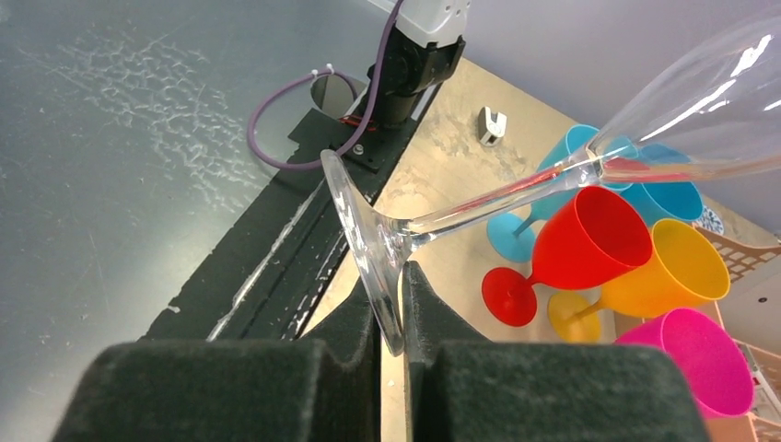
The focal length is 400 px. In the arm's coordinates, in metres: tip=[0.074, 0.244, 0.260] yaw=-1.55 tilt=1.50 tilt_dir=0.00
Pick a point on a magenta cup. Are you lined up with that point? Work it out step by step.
Magenta cup: at (684, 333)
Where the gripper would land if lowered straight down: (313, 401)
Error right in the image ≈ 0.296 m
Error up in the image ≈ 0.046 m
Image right, in the arm's axes = (cos(yaw), sin(yaw)) = (cos(-1.55), sin(-1.55)) = (0.021, -1.000)
Image up, in the arm's axes = (-sin(yaw), cos(yaw)) = (1.000, 0.021)
Move = error right × image right + error up × image up = 0.296 × (0.021, -1.000) + 0.046 × (1.000, 0.021) = (0.052, -0.295) m
New position = tip + move = (0.074, 0.244) + (0.052, -0.295) = (0.126, -0.051) m
Length of the move = √(0.052² + (-0.295)²) = 0.300 m
Lined up (within 0.02 m)? 0.300 ≥ 0.02, so no
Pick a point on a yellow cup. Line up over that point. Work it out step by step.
Yellow cup: at (684, 262)
Where the gripper would land if lowered straight down: (313, 401)
Error right in the image ≈ 0.336 m
Error up in the image ≈ 0.123 m
Image right, in the arm's axes = (cos(yaw), sin(yaw)) = (cos(-1.55), sin(-1.55)) = (0.021, -1.000)
Image up, in the arm's axes = (-sin(yaw), cos(yaw)) = (1.000, 0.021)
Move = error right × image right + error up × image up = 0.336 × (0.021, -1.000) + 0.123 × (1.000, 0.021) = (0.130, -0.333) m
New position = tip + move = (0.074, 0.244) + (0.130, -0.333) = (0.204, -0.089) m
Length of the move = √(0.130² + (-0.333)²) = 0.357 m
Lined up to begin with (within 0.02 m)? 0.357 ≥ 0.02, so no
